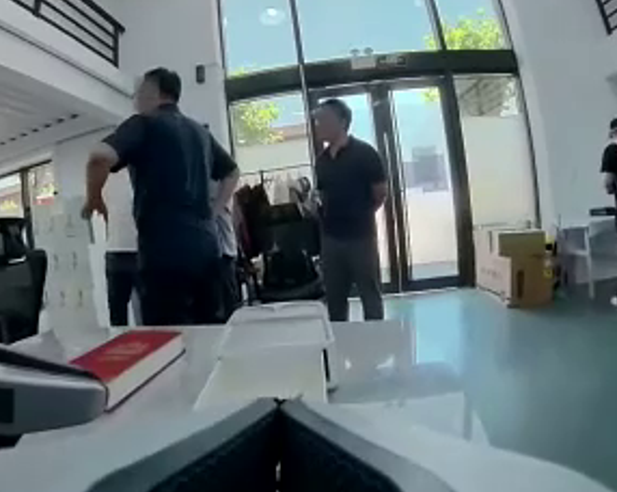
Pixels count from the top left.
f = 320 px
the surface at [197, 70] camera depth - 315.0 cm
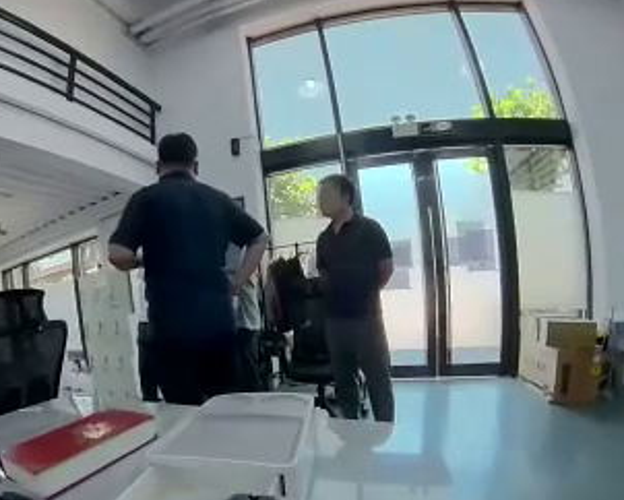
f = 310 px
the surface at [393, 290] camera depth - 323.2 cm
